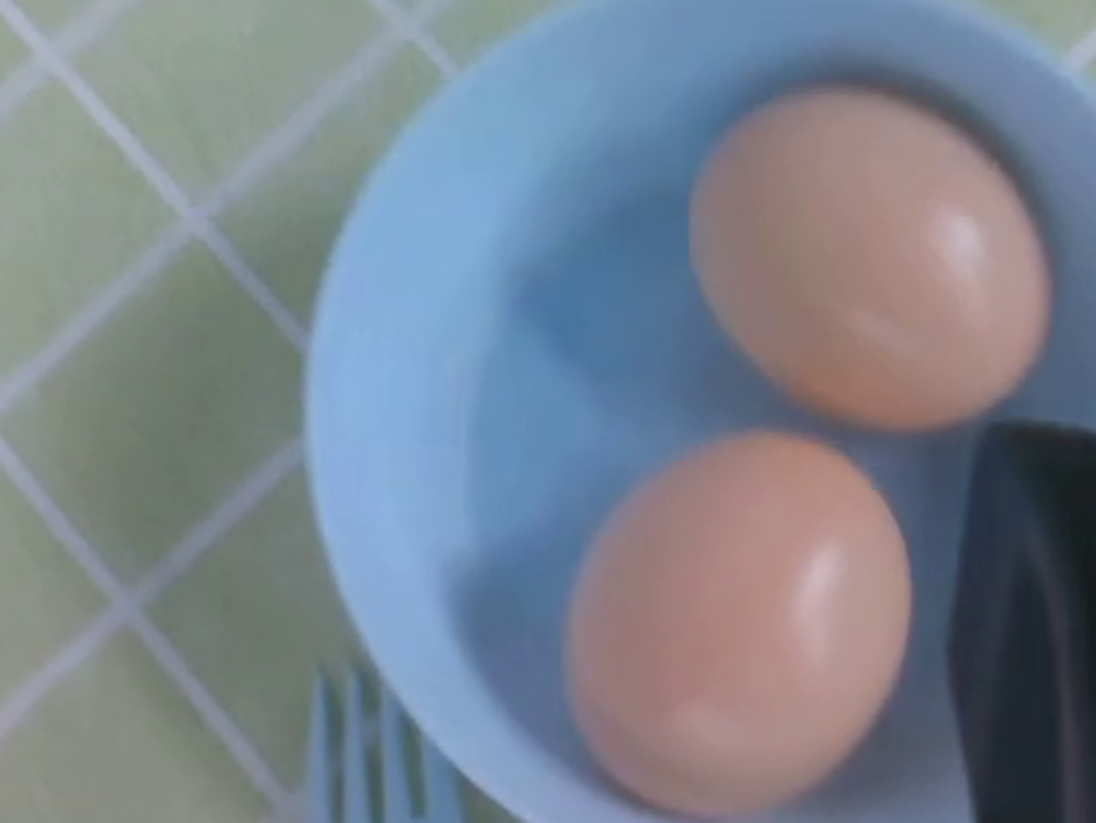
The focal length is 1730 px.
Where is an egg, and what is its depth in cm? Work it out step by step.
Position in the image: (869, 254)
Endpoints: (730, 129), (1011, 387)
Span in pixels = sqrt((1011 - 730)**2 + (387 - 129)**2) = 381 px
True span ~ 5.4 cm
Distance from the camera = focal length * true span / span in pixels = 1730 * 5.4 / 381 = 24.5 cm
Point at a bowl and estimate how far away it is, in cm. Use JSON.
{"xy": [405, 340], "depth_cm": 26.3}
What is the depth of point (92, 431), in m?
0.291
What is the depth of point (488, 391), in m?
0.281
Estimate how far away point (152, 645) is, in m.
0.280
